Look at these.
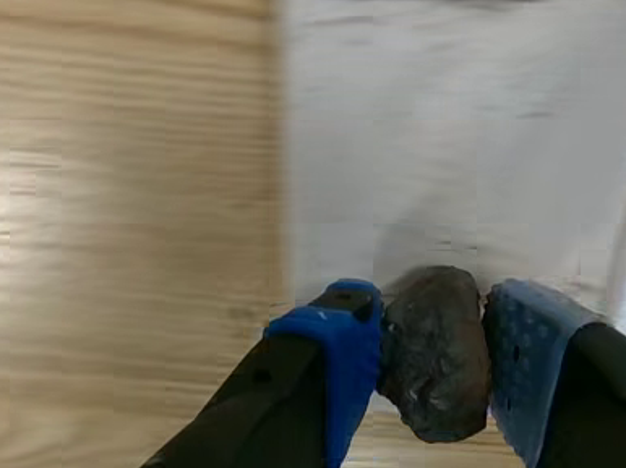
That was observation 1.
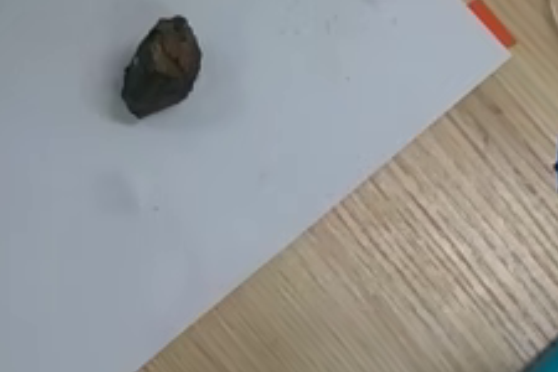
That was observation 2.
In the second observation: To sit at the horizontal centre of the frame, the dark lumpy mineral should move right.
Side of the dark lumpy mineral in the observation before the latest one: right.
